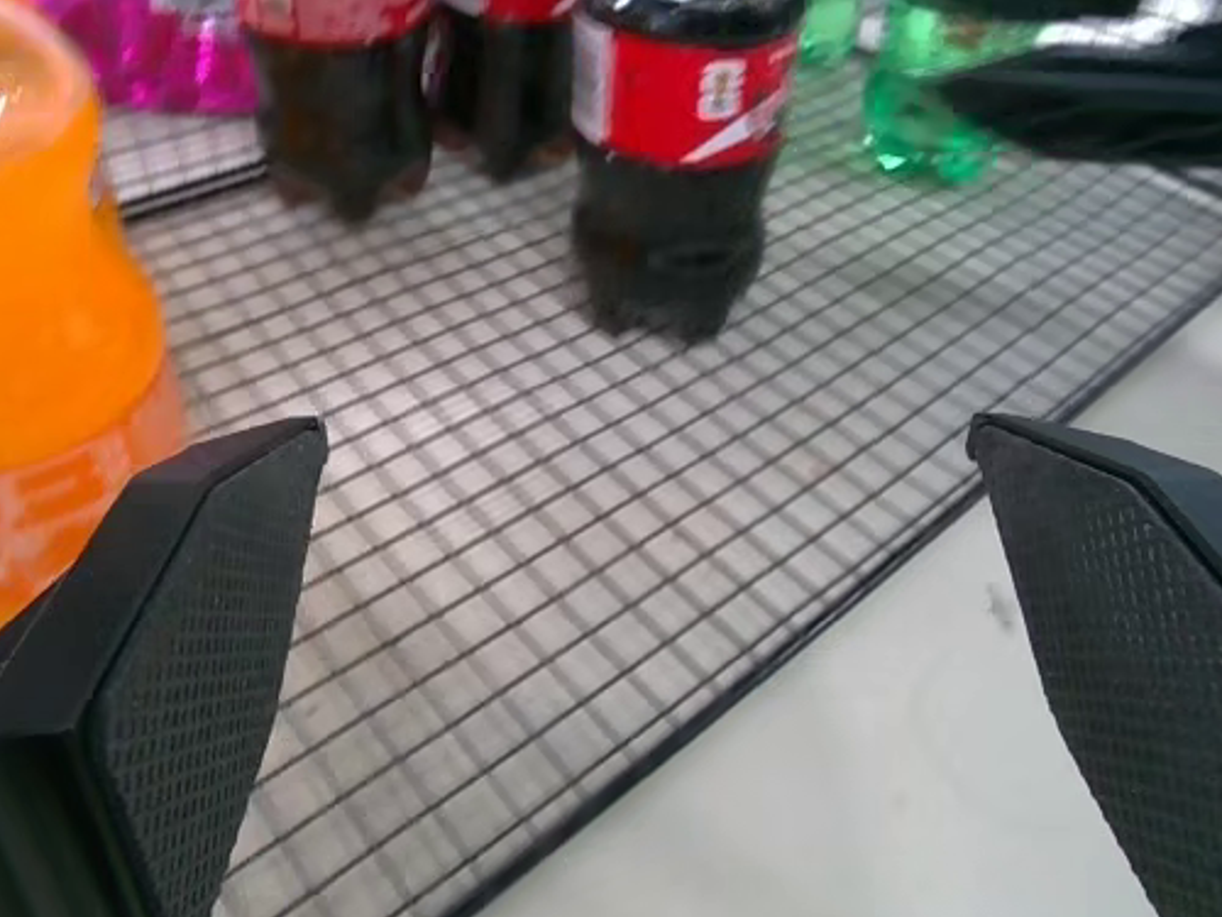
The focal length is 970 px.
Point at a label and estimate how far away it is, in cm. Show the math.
Pixel: (668, 103)
Edge pixels: (574, 88), (784, 106)
Size in the image = √((784 − 574)² + (106 − 88)²) = 211 px
Actual size ≈ 5.6 cm
Distance = focal length × actual size ÷ size in the image = 970 × 5.6 ÷ 211 = 25.7 cm
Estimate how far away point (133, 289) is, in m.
0.179
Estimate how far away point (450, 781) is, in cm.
19.3
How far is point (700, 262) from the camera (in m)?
0.276
